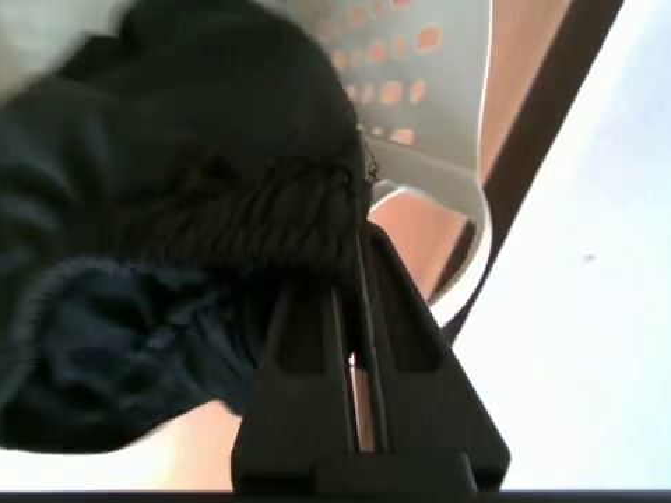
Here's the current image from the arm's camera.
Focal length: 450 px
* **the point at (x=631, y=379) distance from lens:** 19.1 in
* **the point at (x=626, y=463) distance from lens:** 18.5 in
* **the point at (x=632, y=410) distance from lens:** 18.7 in
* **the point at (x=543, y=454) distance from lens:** 21.1 in
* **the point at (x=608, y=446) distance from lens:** 19.0 in
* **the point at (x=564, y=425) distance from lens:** 20.8 in
